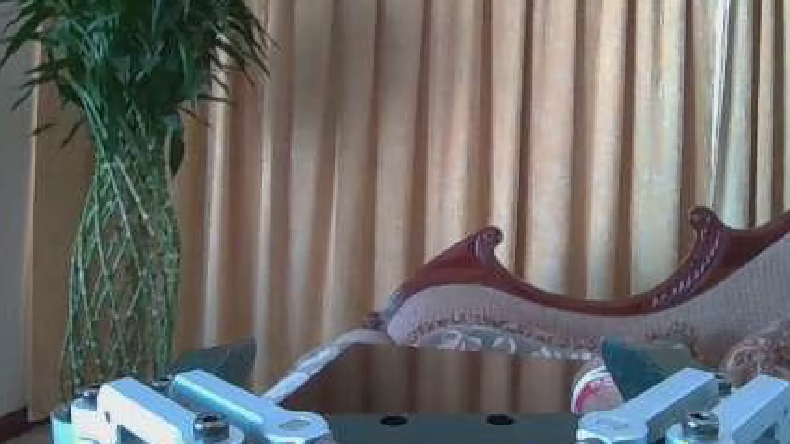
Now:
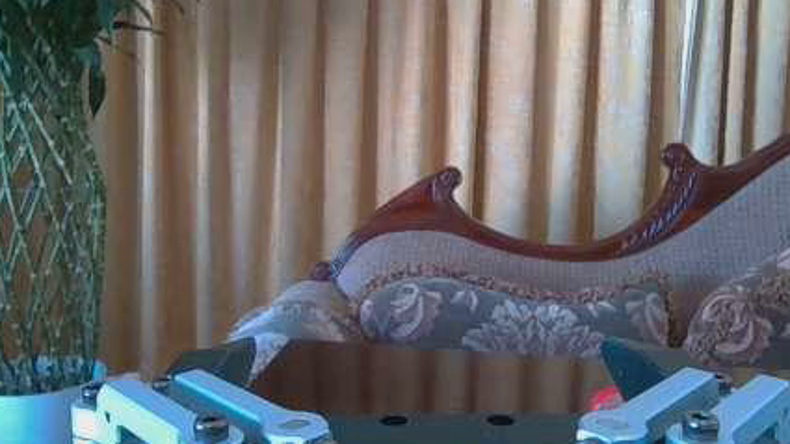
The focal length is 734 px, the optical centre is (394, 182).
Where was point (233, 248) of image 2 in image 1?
[290, 301]
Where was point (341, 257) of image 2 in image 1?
[390, 308]
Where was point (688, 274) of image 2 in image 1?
[715, 327]
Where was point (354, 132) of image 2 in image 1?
[404, 196]
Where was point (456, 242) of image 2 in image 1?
[497, 295]
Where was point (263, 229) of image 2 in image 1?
[318, 285]
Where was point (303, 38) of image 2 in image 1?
[359, 109]
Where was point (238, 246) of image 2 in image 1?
[295, 300]
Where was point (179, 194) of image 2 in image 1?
[242, 250]
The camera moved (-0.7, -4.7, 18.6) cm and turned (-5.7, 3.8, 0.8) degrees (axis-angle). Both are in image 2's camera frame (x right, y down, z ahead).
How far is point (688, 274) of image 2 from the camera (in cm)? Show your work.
In image 1: (715, 327)
Lens distortion: small
Without the rotation = (715, 327) rotated by (5.7, -3.8, -0.8) degrees = (656, 246)
Disparity in x = 656 − 688 = -32 px
Pixels from centre = 656 − 394 = 262 px
Depth = (focal length × move right − pixels from centre × move ahead) ÷ disparity = (734 × (-0.7) − 262 × 18.6) ÷ (-32) = (-513.8 − 4873.2) ÷ (-32) = -5387 ÷ (-32) = 168.3 cm
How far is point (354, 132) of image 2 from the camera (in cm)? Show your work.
In image 1: (404, 196)
Lens distortion: small
Without the rotation = (404, 196) rotated by (5.7, -3.8, -0.8) degrees = (355, 123)
Disparity in y = 123 − 132 = -9 px, too small to triangulate
Depth ≈ 238.0 cm
